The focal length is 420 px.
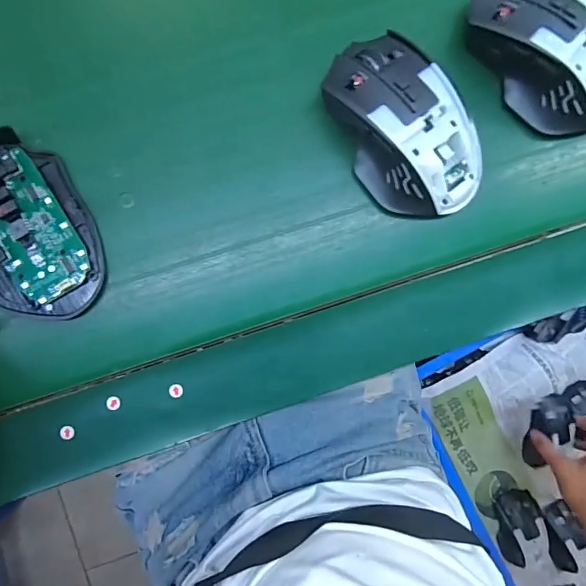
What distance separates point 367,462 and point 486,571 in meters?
0.128

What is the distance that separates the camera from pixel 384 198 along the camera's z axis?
10.65 inches

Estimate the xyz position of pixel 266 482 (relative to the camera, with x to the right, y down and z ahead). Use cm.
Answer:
(-2.5, 17.6, 38.7)

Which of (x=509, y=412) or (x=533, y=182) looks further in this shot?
(x=509, y=412)

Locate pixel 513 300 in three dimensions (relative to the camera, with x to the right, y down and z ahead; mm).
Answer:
(145, 6, 285)

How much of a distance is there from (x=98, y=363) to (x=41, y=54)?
0.409m

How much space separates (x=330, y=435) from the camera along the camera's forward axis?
0.426 metres

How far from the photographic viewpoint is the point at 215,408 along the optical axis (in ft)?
0.854

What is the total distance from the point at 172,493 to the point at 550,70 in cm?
45.2

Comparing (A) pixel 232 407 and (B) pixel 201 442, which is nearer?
(A) pixel 232 407

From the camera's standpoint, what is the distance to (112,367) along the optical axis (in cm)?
25.6

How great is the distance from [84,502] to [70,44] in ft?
2.951

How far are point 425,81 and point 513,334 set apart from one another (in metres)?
0.543

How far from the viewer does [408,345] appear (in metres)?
0.281

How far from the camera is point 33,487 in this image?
0.239 metres

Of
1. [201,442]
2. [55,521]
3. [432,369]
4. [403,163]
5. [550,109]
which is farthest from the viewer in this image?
[55,521]

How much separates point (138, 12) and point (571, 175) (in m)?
0.521

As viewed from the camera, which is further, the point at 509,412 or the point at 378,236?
the point at 509,412

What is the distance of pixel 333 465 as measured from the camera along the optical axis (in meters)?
0.402

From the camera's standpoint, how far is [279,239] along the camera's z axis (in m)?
0.268

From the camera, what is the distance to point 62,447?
24.6 cm

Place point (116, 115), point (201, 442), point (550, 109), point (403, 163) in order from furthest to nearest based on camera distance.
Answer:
point (116, 115), point (201, 442), point (550, 109), point (403, 163)

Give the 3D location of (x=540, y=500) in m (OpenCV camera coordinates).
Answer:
(0.385, 0.325, 0.667)
